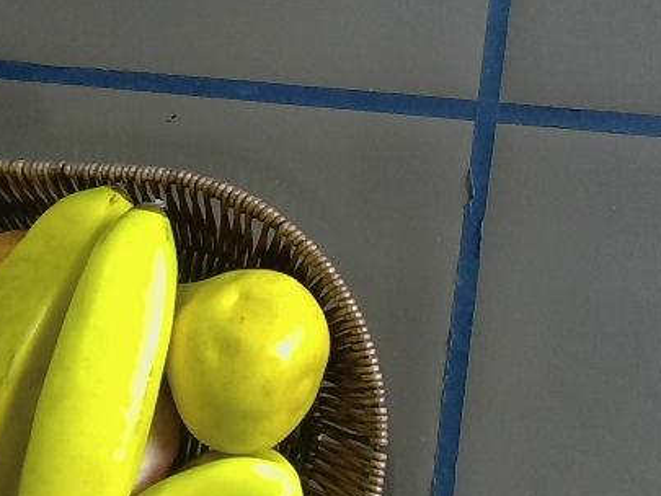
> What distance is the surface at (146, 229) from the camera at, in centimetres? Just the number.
30.6
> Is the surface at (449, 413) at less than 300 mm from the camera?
no
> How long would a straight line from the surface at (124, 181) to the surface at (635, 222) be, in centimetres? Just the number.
23.6
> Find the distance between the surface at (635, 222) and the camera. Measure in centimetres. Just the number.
34.3
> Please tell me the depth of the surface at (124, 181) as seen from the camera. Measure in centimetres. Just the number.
34.9
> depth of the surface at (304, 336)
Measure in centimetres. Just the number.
30.6
